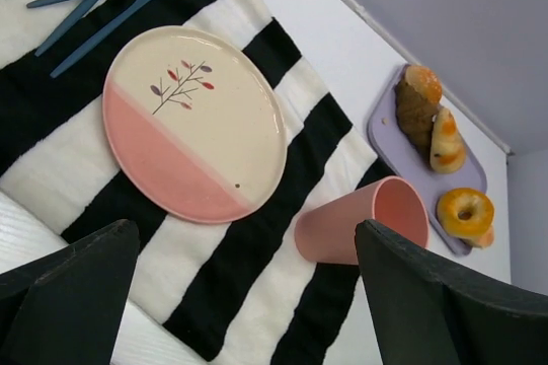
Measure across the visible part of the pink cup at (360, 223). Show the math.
Actual size ≈ 14.3 cm
Edge pixels: (294, 239), (424, 208)
Size in pixels = sqrt((424 - 294)^2 + (239 - 208)^2) = 134 px
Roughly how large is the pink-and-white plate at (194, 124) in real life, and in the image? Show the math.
Actual size ≈ 20.6 cm
Edge pixels: (123, 48), (265, 201)
Size in pixels = sqrt((265 - 123)^2 + (201 - 48)^2) = 209 px
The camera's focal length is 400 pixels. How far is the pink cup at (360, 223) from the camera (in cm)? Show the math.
Distance = focal length * actual size / size in pixels = 400 * 14.3 / 134 = 42.7 cm
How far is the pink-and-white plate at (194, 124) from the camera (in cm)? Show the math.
Distance = focal length * actual size / size in pixels = 400 * 20.6 / 209 = 39.4 cm
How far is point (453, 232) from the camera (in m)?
0.634
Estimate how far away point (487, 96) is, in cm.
79.8
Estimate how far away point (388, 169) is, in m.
0.571
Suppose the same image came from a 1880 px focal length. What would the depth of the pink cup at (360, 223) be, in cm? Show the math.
Distance = focal length * actual size / size in pixels = 1880 * 14.3 / 134 = 200.6 cm
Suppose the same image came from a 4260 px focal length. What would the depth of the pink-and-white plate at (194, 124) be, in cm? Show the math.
Distance = focal length * actual size / size in pixels = 4260 * 20.6 / 209 = 419.9 cm
